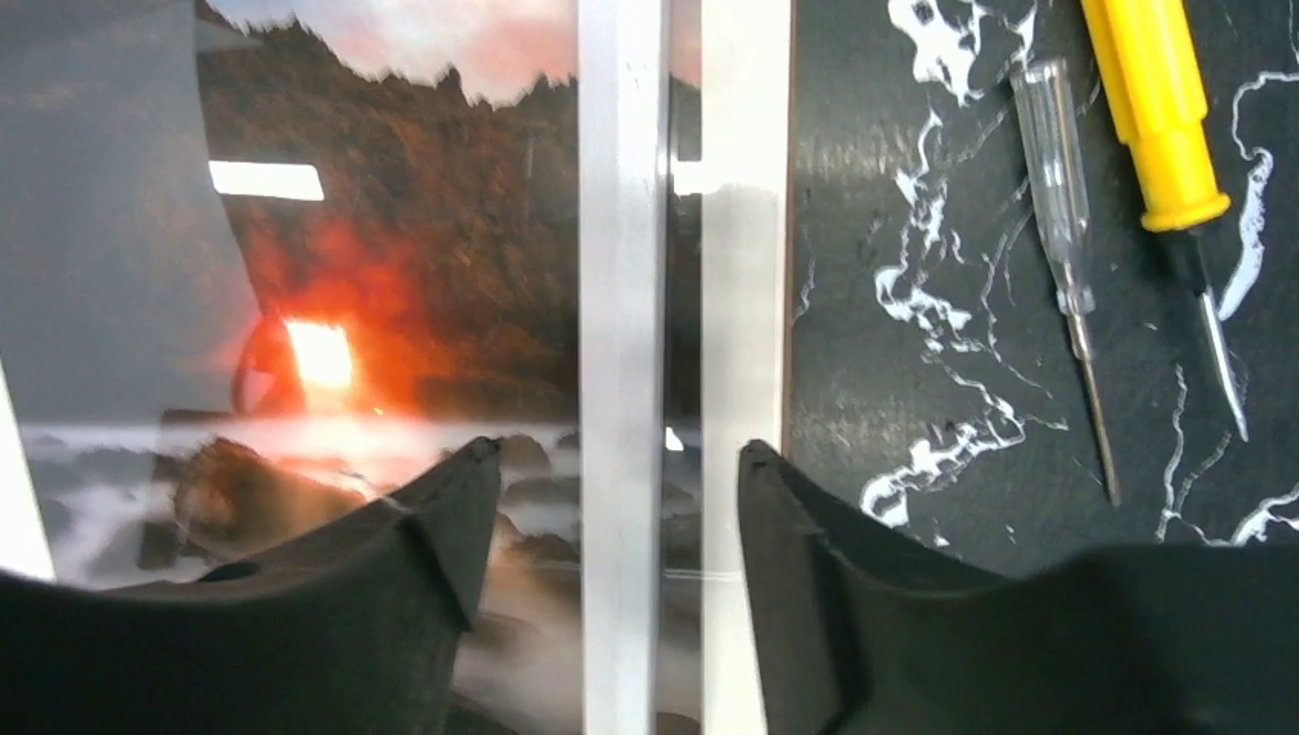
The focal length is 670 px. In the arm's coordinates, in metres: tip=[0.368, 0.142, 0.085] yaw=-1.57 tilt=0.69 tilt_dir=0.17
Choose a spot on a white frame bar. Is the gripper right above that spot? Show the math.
White frame bar: pixel (610, 45)
Going straight down, the gripper lands at: (652, 386)
Error right in the image ≈ -0.012 m
Error up in the image ≈ 0.103 m
Image right, in the arm's axes = (cos(yaw), sin(yaw)) = (cos(-1.57), sin(-1.57)) = (0.001, -1.000)
Image up, in the arm's axes = (-sin(yaw), cos(yaw)) = (1.000, 0.001)
Move = error right × image right + error up × image up = -0.012 × (0.001, -1.000) + 0.103 × (1.000, 0.001) = (0.103, 0.012) m
New position = tip + move = (0.368, 0.142) + (0.103, 0.012) = (0.471, 0.154) m
Distance to move = √(0.103² + 0.012²) = 0.104 m
Lined up (within 0.02 m)? 0.104 ≥ 0.02, so no
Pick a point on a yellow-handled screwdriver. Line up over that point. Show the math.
Yellow-handled screwdriver: pixel (1138, 29)
Going straight down, the gripper lands at: (652, 386)
Error right in the image ≈ 0.128 m
Error up in the image ≈ 0.100 m
Image right, in the arm's axes = (cos(yaw), sin(yaw)) = (cos(-1.57), sin(-1.57)) = (0.001, -1.000)
Image up, in the arm's axes = (-sin(yaw), cos(yaw)) = (1.000, 0.001)
Move = error right × image right + error up × image up = 0.128 × (0.001, -1.000) + 0.100 × (1.000, 0.001) = (0.100, -0.128) m
New position = tip + move = (0.368, 0.142) + (0.100, -0.128) = (0.468, 0.014) m
Distance to move = √(0.100² + (-0.128)²) = 0.162 m
Already lined up (within 0.02 m)? 0.162 ≥ 0.02, so no
